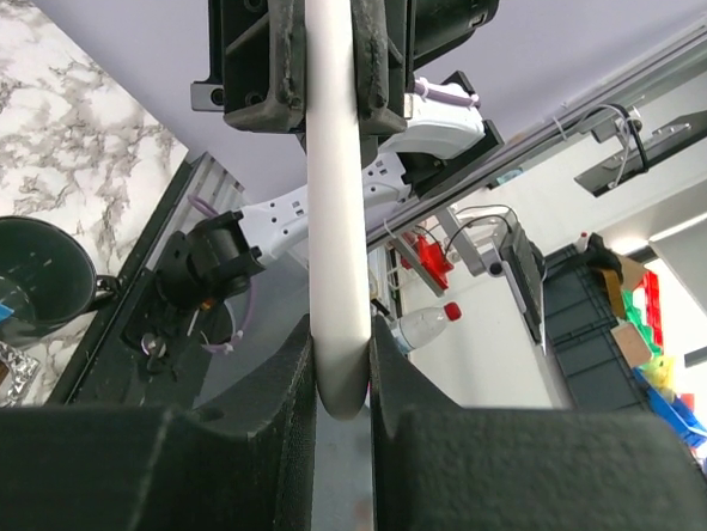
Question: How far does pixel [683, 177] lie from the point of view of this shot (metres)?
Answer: 2.522

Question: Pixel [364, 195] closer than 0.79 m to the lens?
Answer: Yes

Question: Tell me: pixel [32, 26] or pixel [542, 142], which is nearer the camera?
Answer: pixel [32, 26]

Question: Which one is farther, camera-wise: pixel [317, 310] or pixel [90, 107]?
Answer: pixel [90, 107]

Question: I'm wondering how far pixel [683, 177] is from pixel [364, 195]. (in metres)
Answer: 2.730

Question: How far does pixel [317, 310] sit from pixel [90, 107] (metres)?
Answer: 0.667

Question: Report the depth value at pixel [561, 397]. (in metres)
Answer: 2.210

